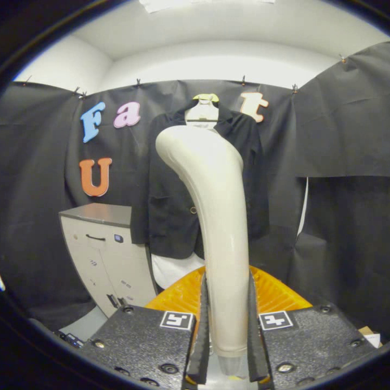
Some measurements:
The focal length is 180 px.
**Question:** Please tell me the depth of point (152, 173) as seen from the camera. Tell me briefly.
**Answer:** Point (152, 173) appears at a camera distance of 57.9 cm.

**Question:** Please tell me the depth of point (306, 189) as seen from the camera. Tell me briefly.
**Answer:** Point (306, 189) appears at a camera distance of 95.6 cm.

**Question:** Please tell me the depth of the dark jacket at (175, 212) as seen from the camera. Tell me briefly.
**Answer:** The dark jacket at (175, 212) appears at a camera distance of 57.1 cm.

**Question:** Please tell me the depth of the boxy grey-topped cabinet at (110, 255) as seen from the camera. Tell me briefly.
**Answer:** The boxy grey-topped cabinet at (110, 255) appears at a camera distance of 68.1 cm.

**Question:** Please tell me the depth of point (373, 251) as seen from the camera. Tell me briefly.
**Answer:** Point (373, 251) appears at a camera distance of 37.6 cm.

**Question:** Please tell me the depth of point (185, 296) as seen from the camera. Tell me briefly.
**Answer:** Point (185, 296) appears at a camera distance of 9.4 cm.

